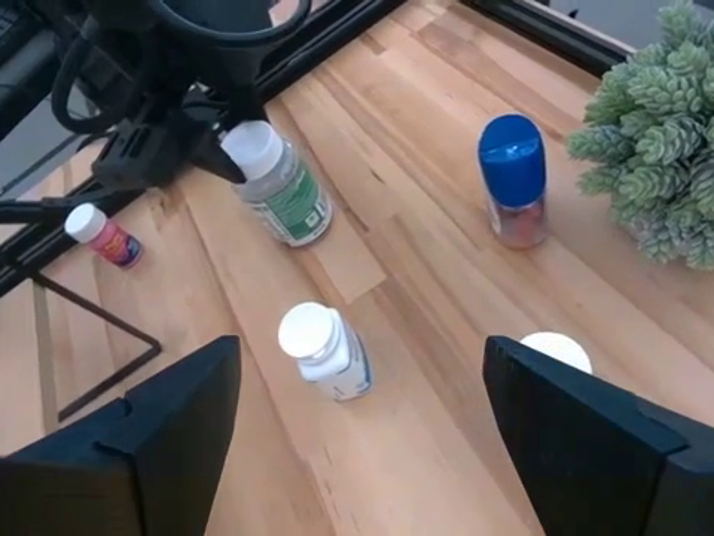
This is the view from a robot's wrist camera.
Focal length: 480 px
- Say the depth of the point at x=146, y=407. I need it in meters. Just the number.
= 0.068
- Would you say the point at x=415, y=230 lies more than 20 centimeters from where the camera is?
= Yep
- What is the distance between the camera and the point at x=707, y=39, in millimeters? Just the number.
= 263
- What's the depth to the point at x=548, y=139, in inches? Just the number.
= 16.8
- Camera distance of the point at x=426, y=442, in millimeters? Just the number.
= 336
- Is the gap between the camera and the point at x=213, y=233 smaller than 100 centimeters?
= Yep
